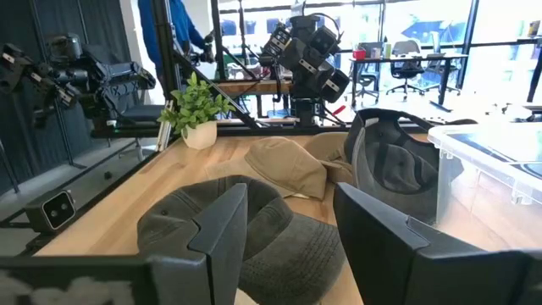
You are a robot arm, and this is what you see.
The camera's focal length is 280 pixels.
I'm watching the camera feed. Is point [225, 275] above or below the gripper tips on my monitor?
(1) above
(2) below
(2)
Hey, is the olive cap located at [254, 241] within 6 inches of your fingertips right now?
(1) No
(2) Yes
(1)
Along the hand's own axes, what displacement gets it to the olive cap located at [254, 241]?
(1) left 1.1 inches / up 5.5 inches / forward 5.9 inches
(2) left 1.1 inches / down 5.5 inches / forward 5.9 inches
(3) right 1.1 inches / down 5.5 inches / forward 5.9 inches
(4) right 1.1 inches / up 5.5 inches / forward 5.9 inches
(2)
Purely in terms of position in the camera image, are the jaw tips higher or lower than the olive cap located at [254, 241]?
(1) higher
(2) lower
(1)
